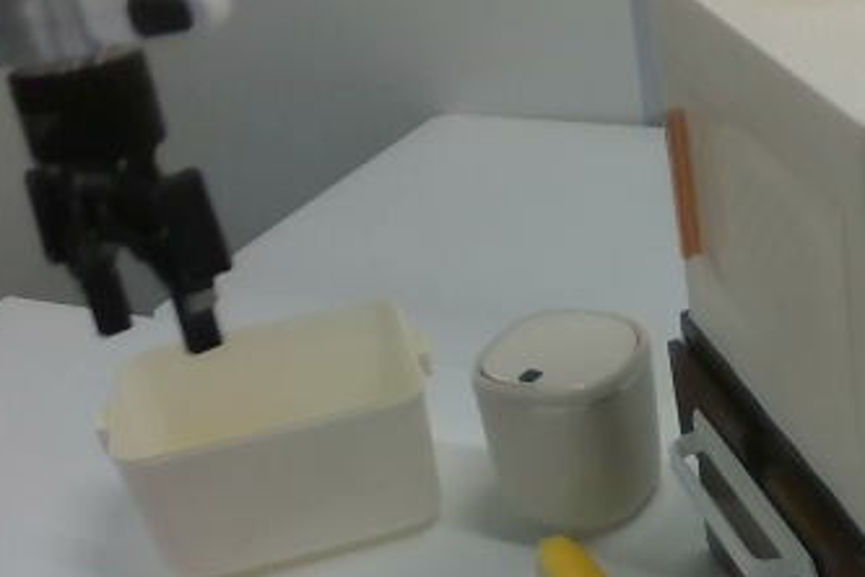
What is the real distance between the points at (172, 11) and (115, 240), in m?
0.14
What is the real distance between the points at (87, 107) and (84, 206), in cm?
6.9
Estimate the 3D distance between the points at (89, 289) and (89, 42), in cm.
16.7
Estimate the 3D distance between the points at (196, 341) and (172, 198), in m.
0.09
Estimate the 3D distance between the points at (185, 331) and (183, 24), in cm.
16.6
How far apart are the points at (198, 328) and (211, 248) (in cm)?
4.7
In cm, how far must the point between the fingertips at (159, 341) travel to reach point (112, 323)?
4.4
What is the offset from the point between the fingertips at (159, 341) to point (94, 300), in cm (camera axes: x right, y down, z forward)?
-4.2, -2.6, 1.1
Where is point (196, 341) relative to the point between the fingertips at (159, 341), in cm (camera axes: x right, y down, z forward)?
3.2, 0.3, -3.9
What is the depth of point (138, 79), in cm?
85.3
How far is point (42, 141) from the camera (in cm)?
84.7
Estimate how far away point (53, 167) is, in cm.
85.3
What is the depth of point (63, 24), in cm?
81.3
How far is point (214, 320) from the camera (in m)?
0.89
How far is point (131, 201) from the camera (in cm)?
86.4
